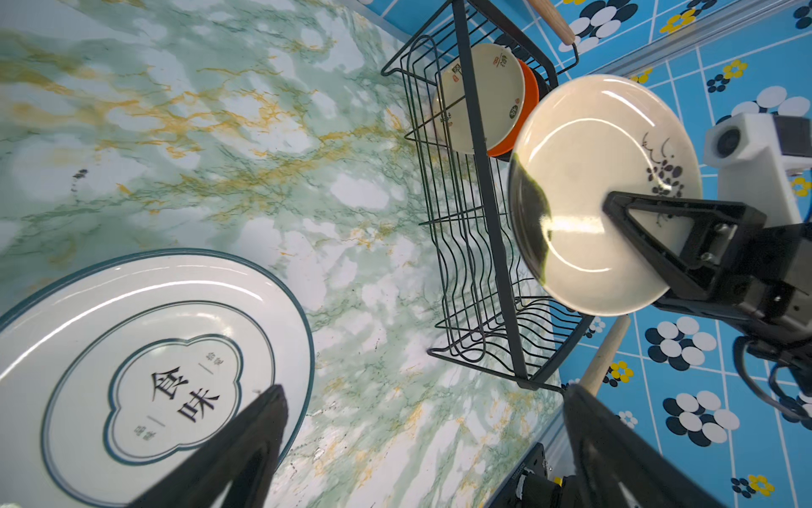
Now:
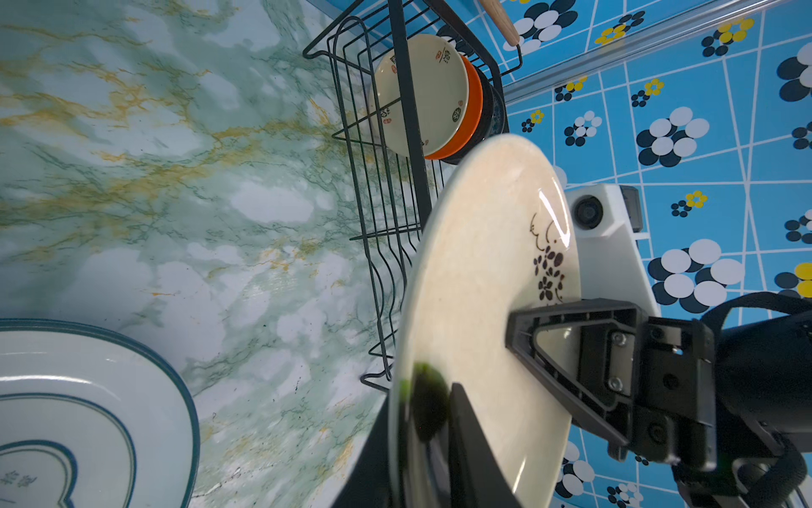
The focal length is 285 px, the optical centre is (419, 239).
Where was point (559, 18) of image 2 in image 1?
[618, 13]
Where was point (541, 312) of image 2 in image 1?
moved
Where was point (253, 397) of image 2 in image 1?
[344, 346]
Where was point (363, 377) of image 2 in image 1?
[429, 350]
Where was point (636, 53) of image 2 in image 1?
[710, 37]
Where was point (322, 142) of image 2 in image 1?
[395, 143]
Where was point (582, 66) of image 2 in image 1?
[646, 58]
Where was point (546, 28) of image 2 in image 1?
[604, 25]
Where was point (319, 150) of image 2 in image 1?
[393, 150]
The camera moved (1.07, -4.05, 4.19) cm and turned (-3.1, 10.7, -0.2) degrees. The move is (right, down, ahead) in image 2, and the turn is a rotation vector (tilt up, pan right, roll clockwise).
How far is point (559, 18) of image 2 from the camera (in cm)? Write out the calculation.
In image 1: (618, 13)
Lens distortion: small, but non-square pixels can throw off triangulation
Depth ≈ 53.3 cm
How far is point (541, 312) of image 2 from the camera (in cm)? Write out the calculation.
In image 1: it moved, so can't triangulate
Depth ≈ 13.7 cm
